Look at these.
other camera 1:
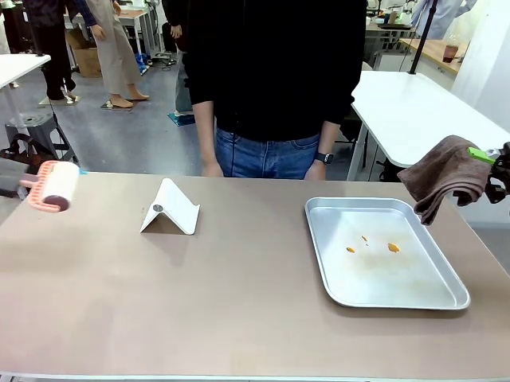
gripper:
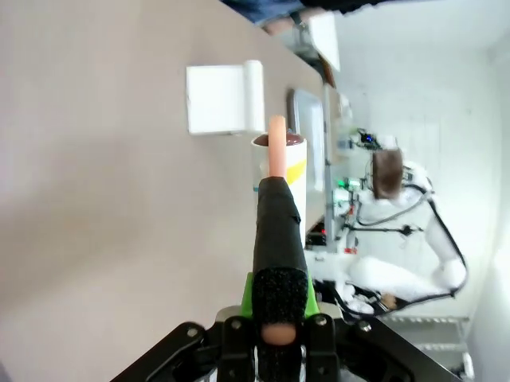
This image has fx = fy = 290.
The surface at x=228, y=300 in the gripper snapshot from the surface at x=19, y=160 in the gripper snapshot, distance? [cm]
About 44.2 cm

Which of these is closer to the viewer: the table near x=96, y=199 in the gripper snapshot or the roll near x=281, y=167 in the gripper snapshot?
The roll

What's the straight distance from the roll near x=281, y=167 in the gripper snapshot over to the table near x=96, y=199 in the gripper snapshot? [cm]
About 21.4 cm

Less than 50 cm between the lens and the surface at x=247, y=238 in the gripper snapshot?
No

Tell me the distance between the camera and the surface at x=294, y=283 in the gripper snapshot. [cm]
About 9.5 cm

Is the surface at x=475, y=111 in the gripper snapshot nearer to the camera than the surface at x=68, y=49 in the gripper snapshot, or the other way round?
The surface at x=68, y=49 in the gripper snapshot

